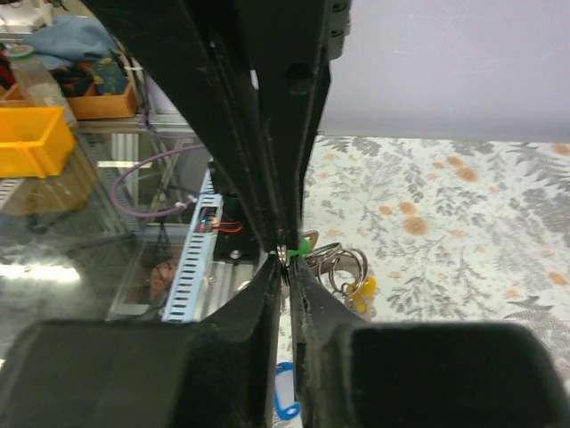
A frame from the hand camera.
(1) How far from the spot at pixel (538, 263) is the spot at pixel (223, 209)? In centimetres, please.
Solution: ~48.8 centimetres
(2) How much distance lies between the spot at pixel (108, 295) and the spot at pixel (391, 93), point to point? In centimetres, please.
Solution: ~64.7 centimetres
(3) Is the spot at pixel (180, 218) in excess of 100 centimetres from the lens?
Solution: no
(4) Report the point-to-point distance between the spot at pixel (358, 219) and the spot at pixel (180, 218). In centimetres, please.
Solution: ~29.5 centimetres
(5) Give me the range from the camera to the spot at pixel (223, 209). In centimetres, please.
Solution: ~56.0 centimetres
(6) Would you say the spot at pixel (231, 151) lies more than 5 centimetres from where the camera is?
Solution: yes
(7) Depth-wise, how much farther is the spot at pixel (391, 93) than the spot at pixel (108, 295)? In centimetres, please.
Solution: ~25.1 centimetres
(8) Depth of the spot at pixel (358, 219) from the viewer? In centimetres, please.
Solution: ~57.6 centimetres
